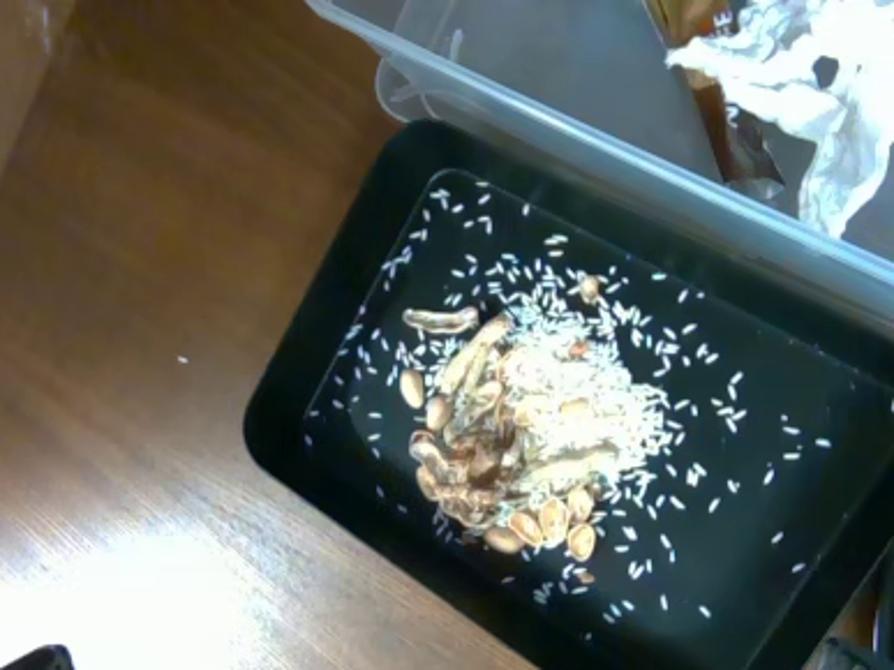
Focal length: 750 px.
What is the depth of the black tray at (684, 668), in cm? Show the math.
Actual size ~ 28.2 cm
Edge pixels: (335, 242), (852, 595)
Size in pixels = sqrt((852 - 335)**2 + (595 - 242)**2) = 626 px
Distance from the camera = focal length * actual size / size in pixels = 750 * 28.2 / 626 = 33.8 cm
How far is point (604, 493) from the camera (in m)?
0.352
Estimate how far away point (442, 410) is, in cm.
37.8
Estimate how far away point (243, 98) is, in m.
0.432
